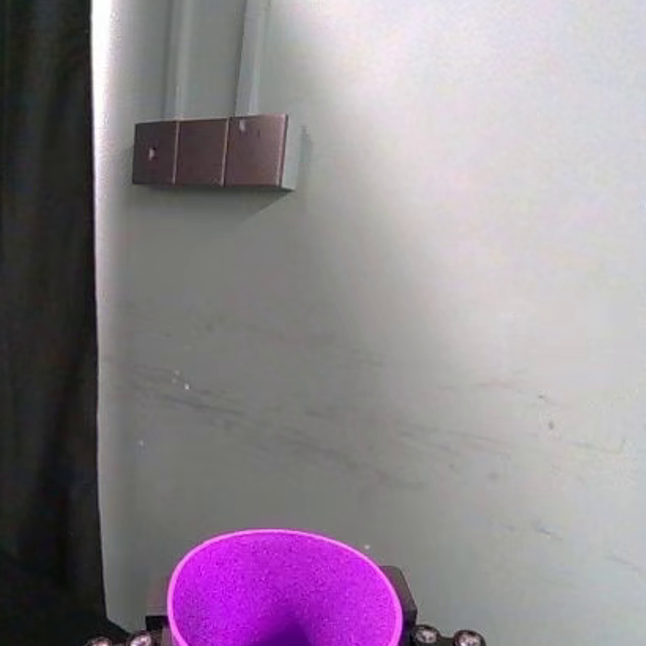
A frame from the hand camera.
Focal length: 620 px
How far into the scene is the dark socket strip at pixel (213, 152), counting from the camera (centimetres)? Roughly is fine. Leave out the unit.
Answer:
83
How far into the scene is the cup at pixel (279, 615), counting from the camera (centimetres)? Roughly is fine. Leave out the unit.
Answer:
16
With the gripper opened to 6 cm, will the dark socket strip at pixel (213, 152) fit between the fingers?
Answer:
No.
